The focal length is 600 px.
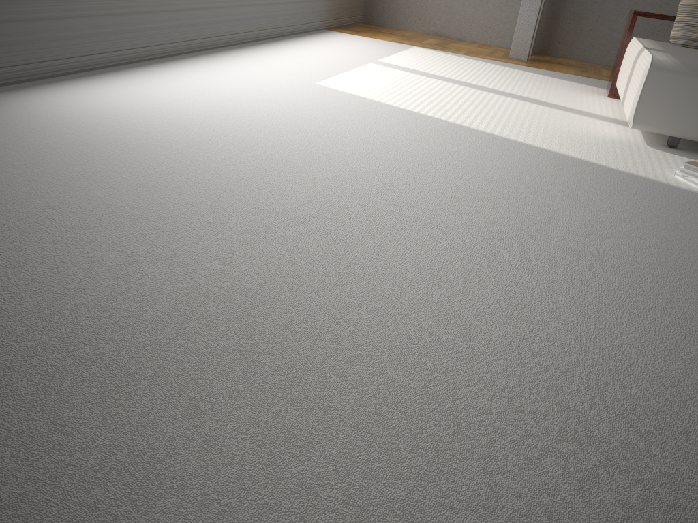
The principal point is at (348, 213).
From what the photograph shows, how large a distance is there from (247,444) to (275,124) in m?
2.16

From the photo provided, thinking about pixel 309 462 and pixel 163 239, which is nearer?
pixel 309 462

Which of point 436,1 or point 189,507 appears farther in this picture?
point 436,1

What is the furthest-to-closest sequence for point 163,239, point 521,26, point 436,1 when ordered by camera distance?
point 436,1 → point 521,26 → point 163,239

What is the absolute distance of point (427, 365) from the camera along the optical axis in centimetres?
141

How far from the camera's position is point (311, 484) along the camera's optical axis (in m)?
1.05

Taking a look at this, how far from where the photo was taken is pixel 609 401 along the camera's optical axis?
1.38m

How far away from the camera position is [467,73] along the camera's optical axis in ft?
17.5

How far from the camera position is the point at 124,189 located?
2098mm

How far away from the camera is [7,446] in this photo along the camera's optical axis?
105 cm

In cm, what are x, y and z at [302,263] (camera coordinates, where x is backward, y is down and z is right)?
(-178, 15, -14)

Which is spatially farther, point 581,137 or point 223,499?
point 581,137

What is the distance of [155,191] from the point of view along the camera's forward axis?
2122 millimetres

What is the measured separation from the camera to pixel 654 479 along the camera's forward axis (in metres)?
1.17

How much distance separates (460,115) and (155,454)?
10.2ft

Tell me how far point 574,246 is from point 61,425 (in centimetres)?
172

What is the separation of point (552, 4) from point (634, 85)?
3907 millimetres

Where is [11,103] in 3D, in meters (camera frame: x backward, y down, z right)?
(-2.83, -0.52, -1.59)

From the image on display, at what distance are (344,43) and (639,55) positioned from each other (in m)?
2.93

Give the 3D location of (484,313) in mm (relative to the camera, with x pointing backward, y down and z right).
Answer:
(-1655, 276, 372)

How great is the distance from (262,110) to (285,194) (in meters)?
1.18

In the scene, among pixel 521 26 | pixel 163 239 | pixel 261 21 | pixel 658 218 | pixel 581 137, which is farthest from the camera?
pixel 521 26

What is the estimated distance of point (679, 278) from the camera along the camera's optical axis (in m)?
2.02
